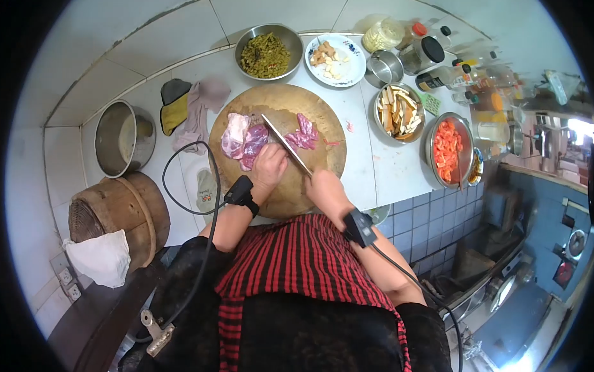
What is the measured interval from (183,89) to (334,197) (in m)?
0.542

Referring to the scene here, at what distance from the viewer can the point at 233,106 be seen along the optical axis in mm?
478

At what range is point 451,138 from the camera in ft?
1.710

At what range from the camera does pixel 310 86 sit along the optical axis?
53.3 cm

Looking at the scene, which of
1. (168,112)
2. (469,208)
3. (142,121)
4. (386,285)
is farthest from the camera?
(469,208)

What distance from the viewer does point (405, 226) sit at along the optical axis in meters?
1.532

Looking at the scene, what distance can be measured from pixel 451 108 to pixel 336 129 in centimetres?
58.8

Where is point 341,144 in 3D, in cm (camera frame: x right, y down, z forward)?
(12.0, -11.3, 51.8)

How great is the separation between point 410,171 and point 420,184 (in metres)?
0.076

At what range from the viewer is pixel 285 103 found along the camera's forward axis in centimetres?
48.4

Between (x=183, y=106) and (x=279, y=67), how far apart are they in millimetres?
308

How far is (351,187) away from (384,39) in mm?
487

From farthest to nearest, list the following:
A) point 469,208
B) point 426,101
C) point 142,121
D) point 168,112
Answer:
point 469,208
point 426,101
point 168,112
point 142,121

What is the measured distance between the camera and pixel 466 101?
543 millimetres

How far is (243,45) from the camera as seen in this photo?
439mm

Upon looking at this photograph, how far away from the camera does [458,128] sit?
0.552 metres

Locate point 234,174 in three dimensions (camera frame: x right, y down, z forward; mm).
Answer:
(-166, -32, 502)

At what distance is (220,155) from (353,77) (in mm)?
457

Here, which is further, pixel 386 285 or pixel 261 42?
pixel 261 42

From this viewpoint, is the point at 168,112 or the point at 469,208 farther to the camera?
the point at 469,208

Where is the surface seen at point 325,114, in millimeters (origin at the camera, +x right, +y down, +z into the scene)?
(76, -192, 498)

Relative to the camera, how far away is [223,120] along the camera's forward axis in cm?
48.3
